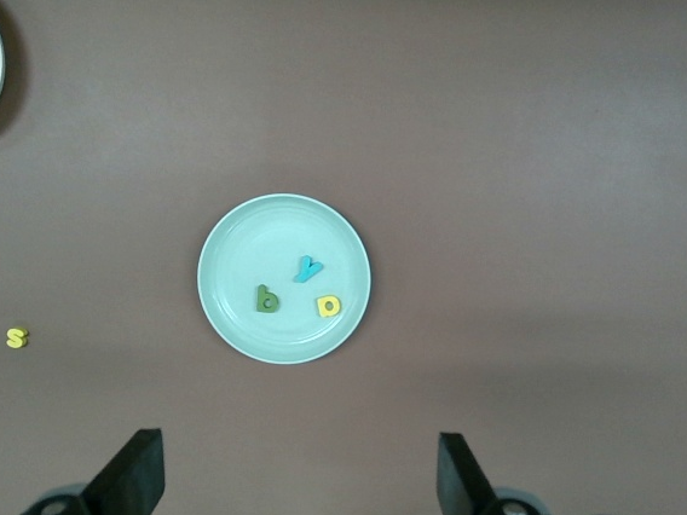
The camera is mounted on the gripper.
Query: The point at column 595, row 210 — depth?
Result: 55.4 cm
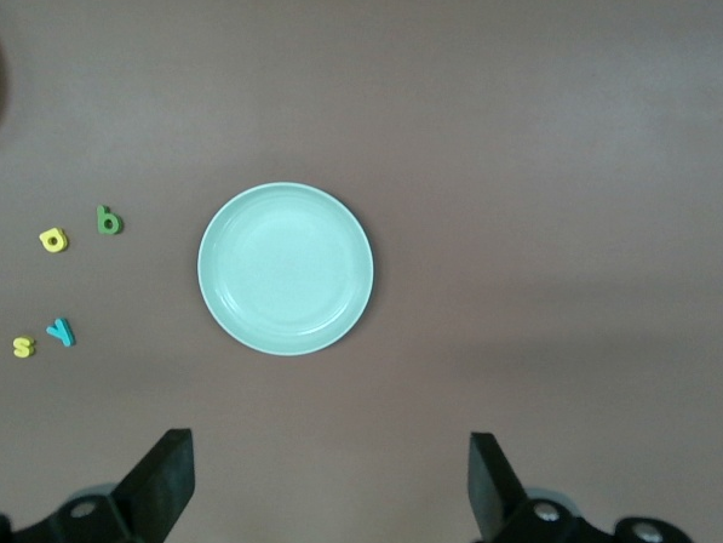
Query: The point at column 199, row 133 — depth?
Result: 52.9 cm
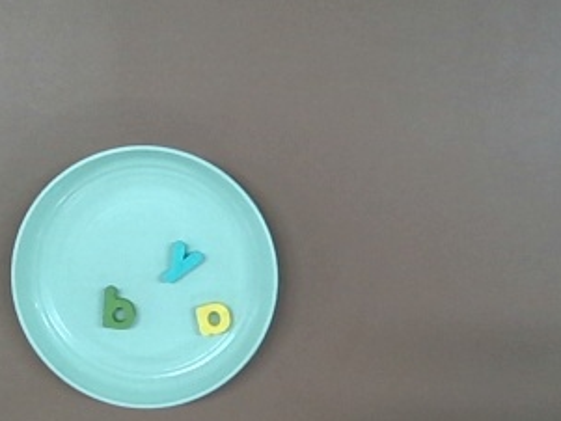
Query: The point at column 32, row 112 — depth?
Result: 53.9 cm
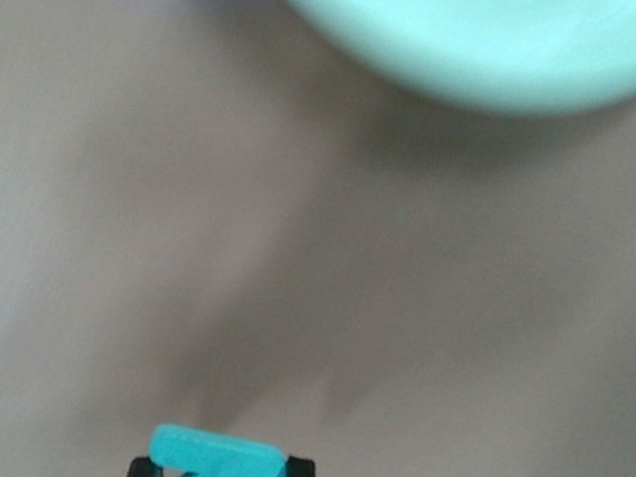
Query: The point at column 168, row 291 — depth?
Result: 18.4 cm
